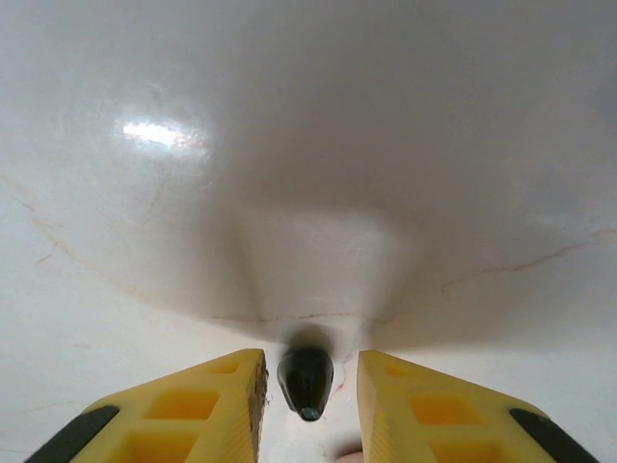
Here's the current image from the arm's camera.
Q: How far away is the black earbud at x=307, y=378 from the hand's fingertips?
A: 0.4 centimeters
